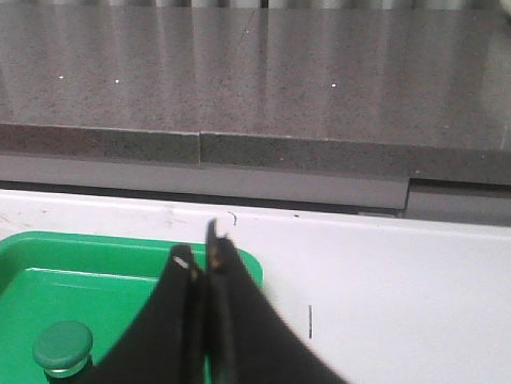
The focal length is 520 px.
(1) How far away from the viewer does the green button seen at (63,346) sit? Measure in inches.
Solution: About 13.3 in from the camera.
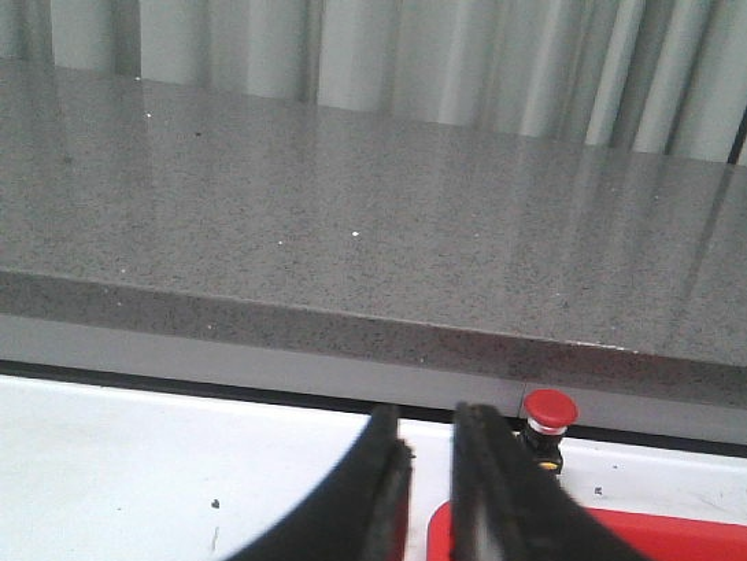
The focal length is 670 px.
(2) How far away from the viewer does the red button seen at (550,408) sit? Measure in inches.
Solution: About 19.1 in from the camera.
